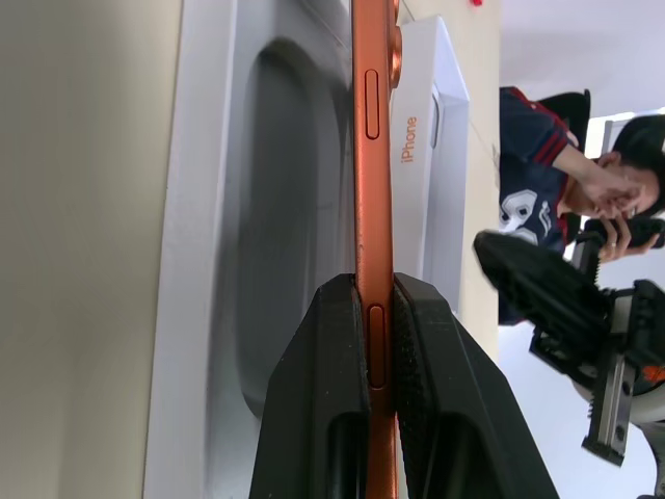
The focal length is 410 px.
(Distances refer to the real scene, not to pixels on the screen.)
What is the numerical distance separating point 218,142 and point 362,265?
46 millimetres

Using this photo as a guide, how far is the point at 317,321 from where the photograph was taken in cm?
7.2

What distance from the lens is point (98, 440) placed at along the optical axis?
0.090 m

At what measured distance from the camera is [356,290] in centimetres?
8.3

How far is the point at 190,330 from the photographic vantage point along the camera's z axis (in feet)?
0.315

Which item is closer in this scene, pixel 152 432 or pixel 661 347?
pixel 152 432

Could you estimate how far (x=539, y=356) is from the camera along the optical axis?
205 millimetres

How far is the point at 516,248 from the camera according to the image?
180 mm

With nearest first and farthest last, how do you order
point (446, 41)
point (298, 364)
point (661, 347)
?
point (298, 364) → point (661, 347) → point (446, 41)

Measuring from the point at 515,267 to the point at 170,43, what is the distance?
6.02 inches

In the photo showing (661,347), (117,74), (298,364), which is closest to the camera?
(298,364)

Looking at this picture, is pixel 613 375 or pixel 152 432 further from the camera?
pixel 613 375

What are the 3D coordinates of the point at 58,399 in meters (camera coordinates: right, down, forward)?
(-0.056, 0.031, 0.083)

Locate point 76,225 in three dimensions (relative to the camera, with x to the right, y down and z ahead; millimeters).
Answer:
(-54, -6, 85)

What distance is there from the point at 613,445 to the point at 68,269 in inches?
7.86

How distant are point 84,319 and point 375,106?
3.07 inches

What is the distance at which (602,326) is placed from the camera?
7.05 inches

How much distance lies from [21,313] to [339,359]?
6.2cm

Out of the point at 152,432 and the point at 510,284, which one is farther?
the point at 510,284

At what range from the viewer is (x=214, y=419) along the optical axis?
0.337 ft

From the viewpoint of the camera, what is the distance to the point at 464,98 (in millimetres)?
314

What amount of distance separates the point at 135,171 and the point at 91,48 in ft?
0.089

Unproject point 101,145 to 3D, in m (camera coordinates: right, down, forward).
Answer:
(-0.051, -0.024, 0.090)
